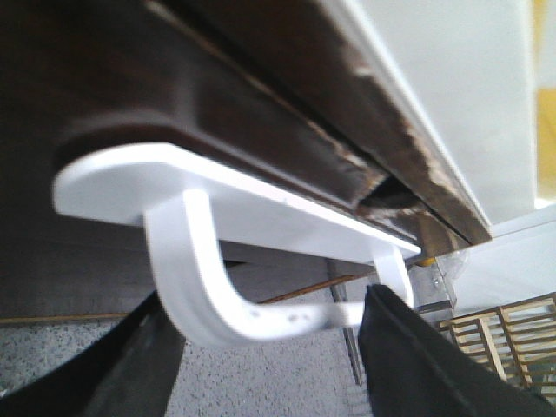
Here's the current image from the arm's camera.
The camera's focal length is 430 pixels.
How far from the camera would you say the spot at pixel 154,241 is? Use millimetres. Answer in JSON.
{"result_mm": 91}

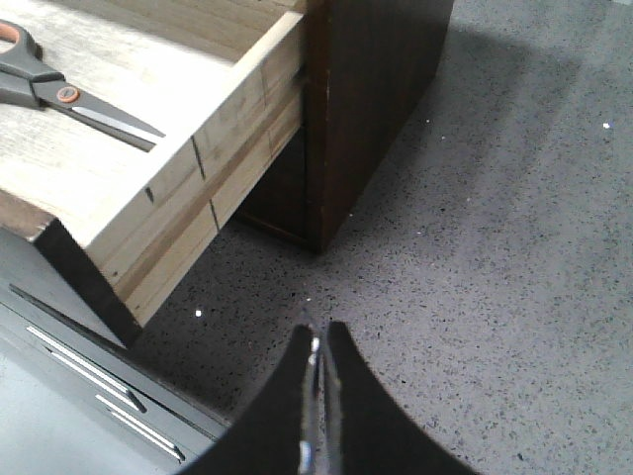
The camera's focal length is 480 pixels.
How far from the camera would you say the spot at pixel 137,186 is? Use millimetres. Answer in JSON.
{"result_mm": 163}

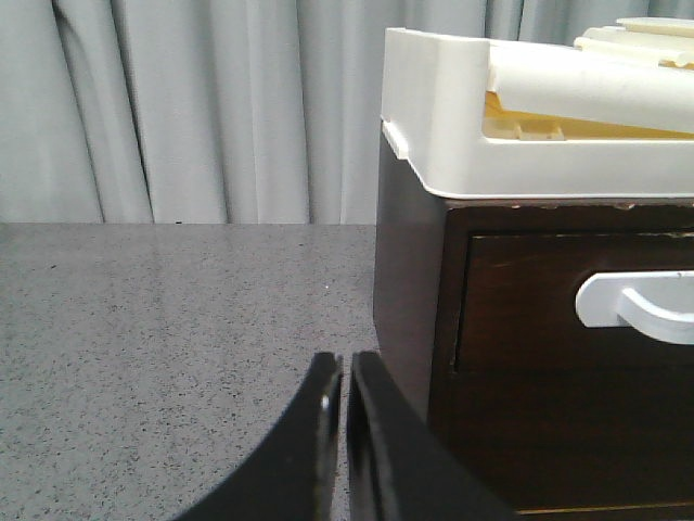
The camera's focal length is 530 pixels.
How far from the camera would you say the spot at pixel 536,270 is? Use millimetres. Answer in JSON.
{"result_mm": 261}

